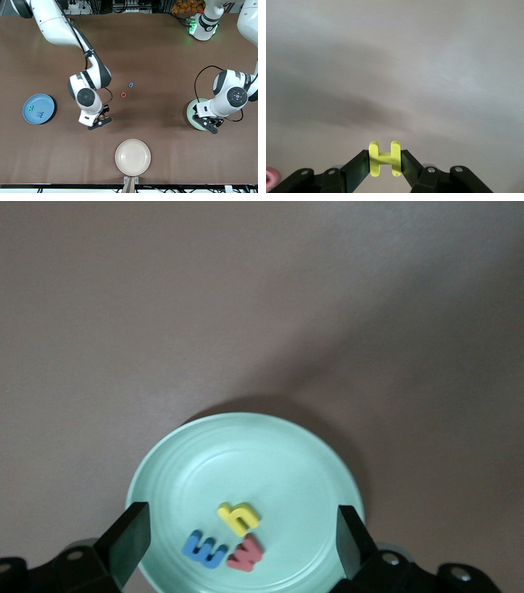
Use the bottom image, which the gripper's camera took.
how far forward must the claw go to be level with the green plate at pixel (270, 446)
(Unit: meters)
0.109 meters
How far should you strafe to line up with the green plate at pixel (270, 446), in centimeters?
right 1.5 centimeters
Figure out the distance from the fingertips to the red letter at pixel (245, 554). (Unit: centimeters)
14.6 centimeters
